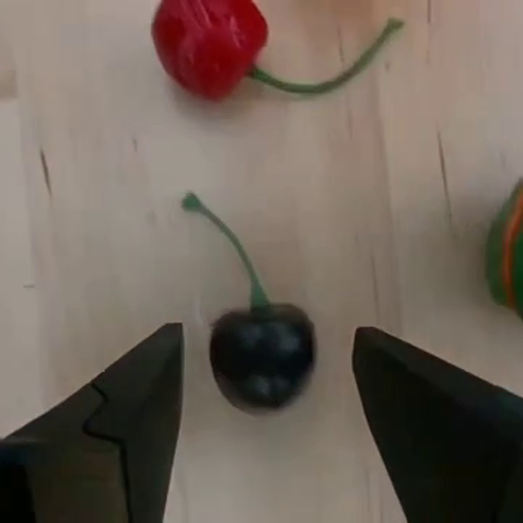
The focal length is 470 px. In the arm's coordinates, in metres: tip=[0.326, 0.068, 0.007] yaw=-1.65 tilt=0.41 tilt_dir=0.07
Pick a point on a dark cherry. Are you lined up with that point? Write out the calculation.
Dark cherry: at (265, 333)
Spot straight below the gripper: (265, 346)
Offset right in the picture ≈ 0.000 m
Offset up in the picture ≈ 0.004 m
Picture right, in the arm's axes = (cos(yaw), sin(yaw)) = (cos(-1.65), sin(-1.65)) = (-0.079, -0.997)
Picture up, in the arm's axes = (-sin(yaw), cos(yaw)) = (0.997, -0.079)
Move = offset right × picture right + offset up × picture up = 0.000 × (-0.079, -0.997) + 0.004 × (0.997, -0.079) = (0.004, 0.000) m
Goal = tip + move = (0.326, 0.068) + (0.004, 0.000) = (0.330, 0.068) m
Distance to move = √(0.004² + 0.000²) = 0.004 m
Lined up (within 0.02 m)? 0.004 < 0.02, so yes
